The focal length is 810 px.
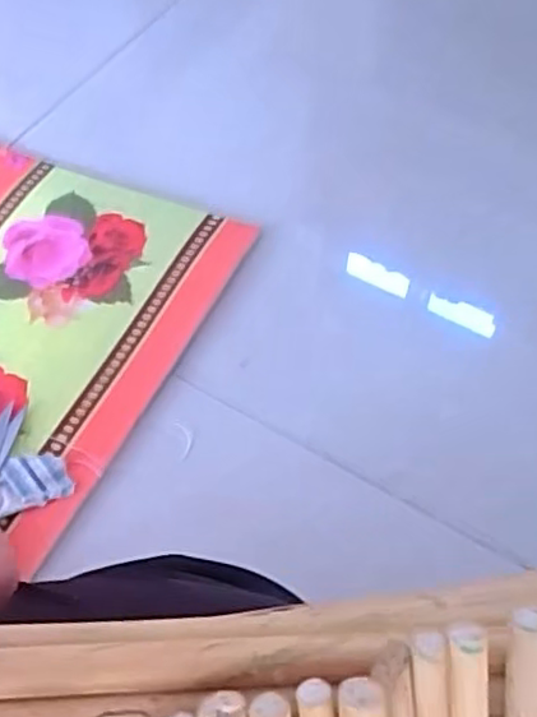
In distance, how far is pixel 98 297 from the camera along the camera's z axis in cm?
81.6

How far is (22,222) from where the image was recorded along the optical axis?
0.868 metres

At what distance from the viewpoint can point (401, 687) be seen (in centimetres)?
12.9

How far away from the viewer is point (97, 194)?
0.890 metres

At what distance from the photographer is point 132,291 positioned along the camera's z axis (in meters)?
0.810

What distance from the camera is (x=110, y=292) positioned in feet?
2.691

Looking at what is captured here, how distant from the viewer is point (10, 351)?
772mm

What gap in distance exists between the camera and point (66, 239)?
86.0cm

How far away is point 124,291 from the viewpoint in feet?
2.694
